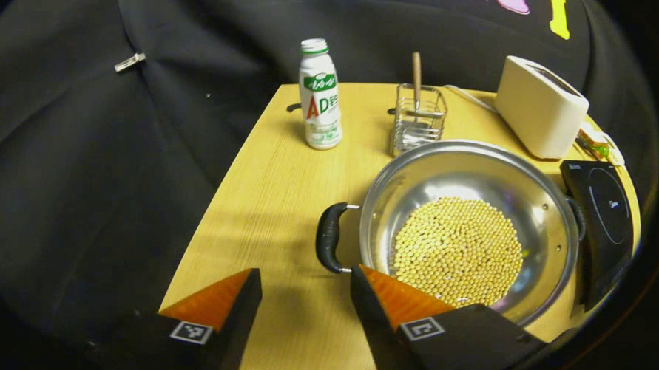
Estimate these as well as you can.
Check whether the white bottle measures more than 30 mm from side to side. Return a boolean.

true

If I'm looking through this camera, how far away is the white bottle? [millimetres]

approximately 324 mm

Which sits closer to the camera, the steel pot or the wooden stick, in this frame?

the steel pot

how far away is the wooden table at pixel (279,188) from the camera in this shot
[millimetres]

approximately 336 mm

